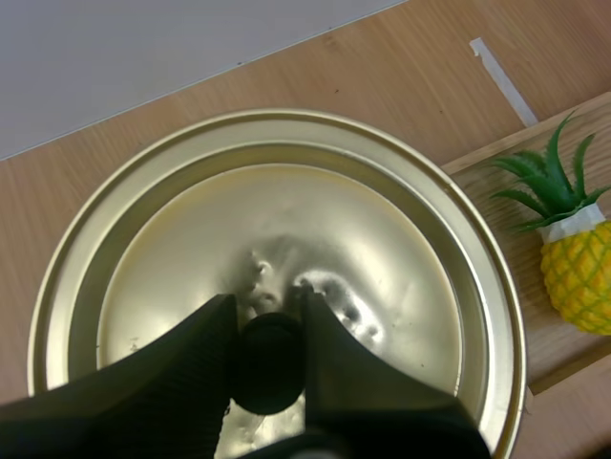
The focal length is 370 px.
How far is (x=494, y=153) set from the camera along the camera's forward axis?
0.855ft

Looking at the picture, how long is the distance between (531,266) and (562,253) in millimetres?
41

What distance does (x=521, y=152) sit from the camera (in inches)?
10.14

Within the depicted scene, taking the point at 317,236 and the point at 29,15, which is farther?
the point at 29,15

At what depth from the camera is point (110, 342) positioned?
0.145 metres

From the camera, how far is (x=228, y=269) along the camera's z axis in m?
0.148

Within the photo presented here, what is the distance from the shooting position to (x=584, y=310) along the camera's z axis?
0.210 metres

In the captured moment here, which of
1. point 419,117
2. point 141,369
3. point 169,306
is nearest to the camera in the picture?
point 141,369

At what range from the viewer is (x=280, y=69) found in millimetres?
298

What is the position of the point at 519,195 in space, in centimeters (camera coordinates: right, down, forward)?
(13.1, -2.1, 23.3)

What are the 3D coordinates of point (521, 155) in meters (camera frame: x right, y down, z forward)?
(0.143, -0.050, 0.252)

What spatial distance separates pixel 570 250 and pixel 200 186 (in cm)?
20.8

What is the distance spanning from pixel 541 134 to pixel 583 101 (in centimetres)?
6.9

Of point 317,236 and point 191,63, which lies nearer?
point 317,236

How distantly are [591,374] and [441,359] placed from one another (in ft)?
0.500

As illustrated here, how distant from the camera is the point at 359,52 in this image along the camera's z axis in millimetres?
304

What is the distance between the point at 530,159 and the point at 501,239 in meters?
0.058

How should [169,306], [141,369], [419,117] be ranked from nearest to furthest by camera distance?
[141,369], [169,306], [419,117]

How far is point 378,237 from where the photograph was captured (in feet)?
0.490

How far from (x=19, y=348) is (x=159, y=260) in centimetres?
17.3

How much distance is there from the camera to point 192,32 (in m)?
0.303

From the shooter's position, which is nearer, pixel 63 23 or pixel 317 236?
pixel 317 236

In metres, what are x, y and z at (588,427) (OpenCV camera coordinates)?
(0.179, 0.129, 0.238)
